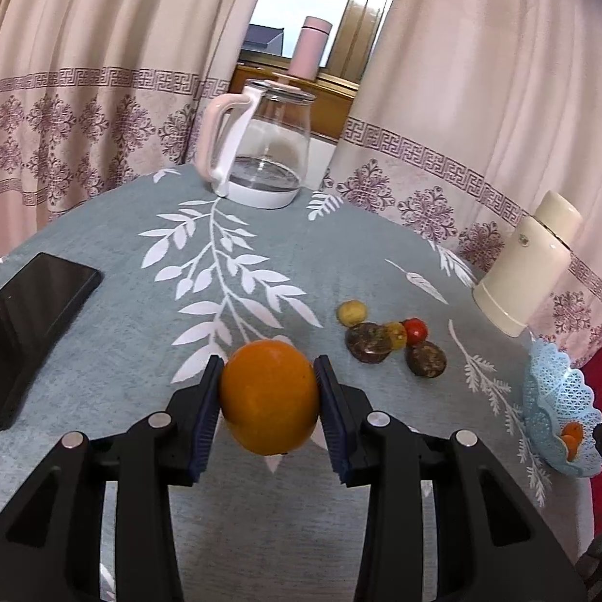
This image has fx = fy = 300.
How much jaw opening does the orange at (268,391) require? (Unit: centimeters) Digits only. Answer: 3.4
